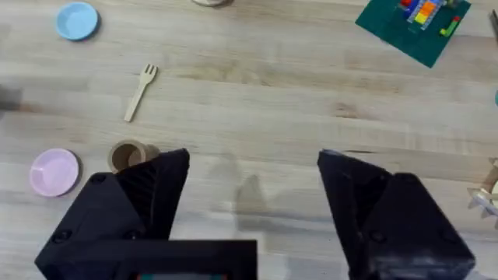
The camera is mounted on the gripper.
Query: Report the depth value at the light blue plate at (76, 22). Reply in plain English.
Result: 536 millimeters.
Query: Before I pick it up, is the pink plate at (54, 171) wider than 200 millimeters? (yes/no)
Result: no
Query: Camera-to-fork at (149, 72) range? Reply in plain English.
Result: Around 515 millimeters.
